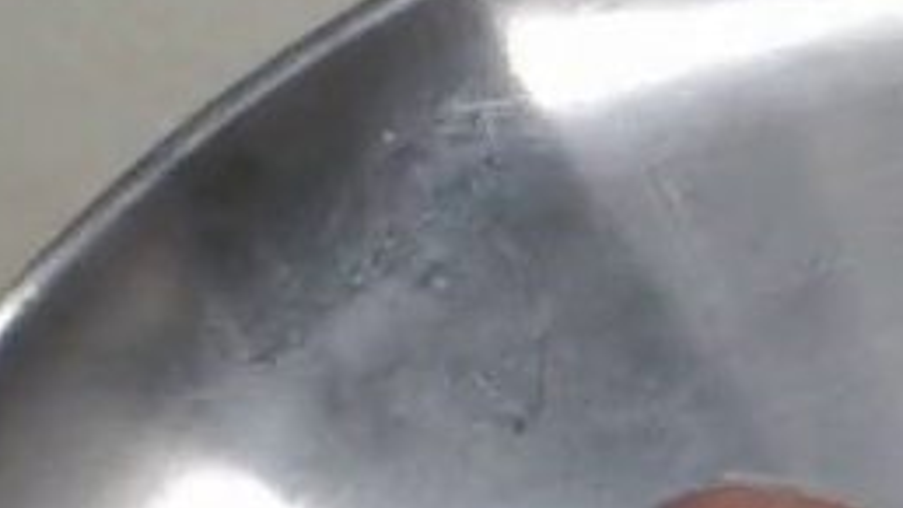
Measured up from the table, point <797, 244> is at 0.000 m.
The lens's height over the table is 0.156 m.
